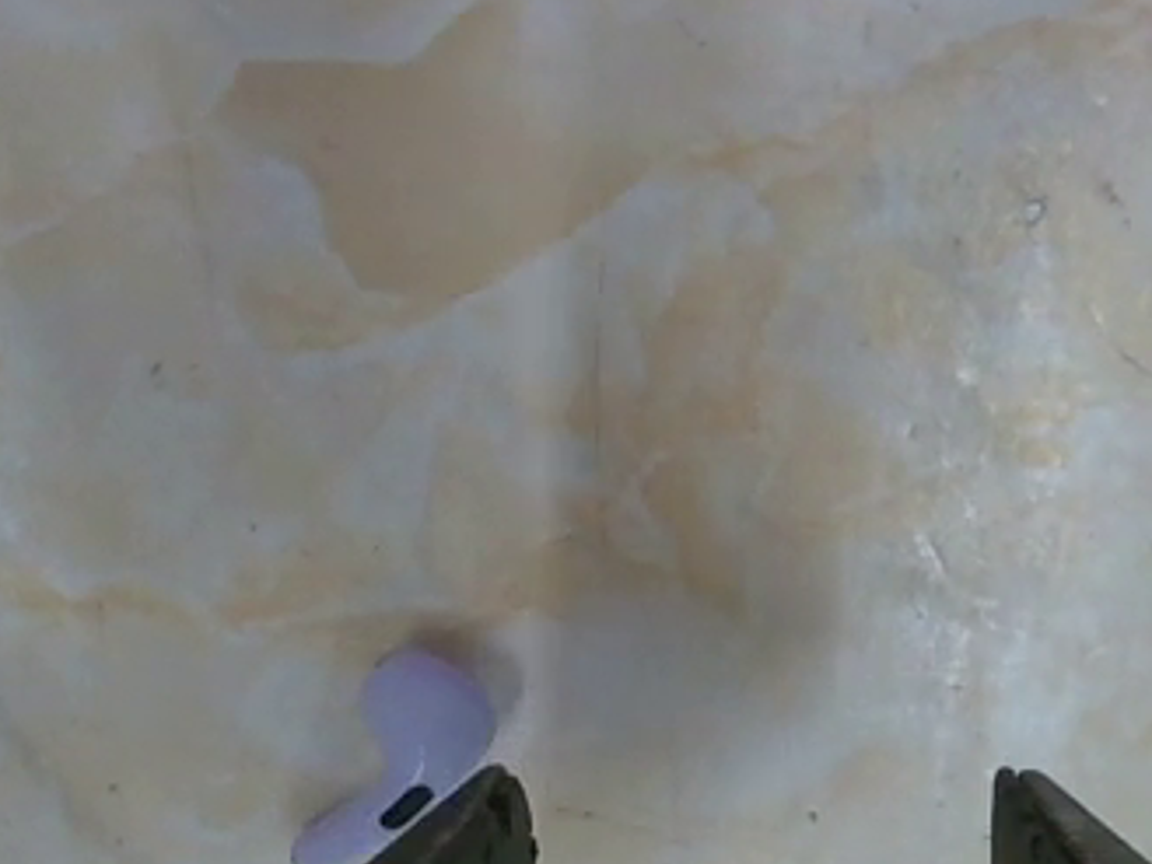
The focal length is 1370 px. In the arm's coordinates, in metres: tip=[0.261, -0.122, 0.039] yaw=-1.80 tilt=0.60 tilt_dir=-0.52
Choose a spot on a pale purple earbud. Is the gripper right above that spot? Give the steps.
Pale purple earbud: at (432, 715)
Spot straight below the gripper: (724, 717)
Gap right in the picture ≈ -0.036 m
Gap up in the picture ≈ 0.005 m
Picture right, in the arm's axes = (cos(yaw), sin(yaw)) = (cos(-1.80), sin(-1.80)) = (-0.227, -0.974)
Picture up, in the arm's axes = (-sin(yaw), cos(yaw)) = (0.974, -0.227)
Move = gap right × picture right + gap up × picture up = -0.036 × (-0.227, -0.974) + 0.005 × (0.974, -0.227) = (0.013, 0.034) m
Goal = tip + move = (0.261, -0.122) + (0.013, 0.034) = (0.274, -0.088) m
Length of the move = √(0.013² + 0.034²) = 0.036 m
Lined up (within 0.02 m)? 0.036 ≥ 0.02, so no
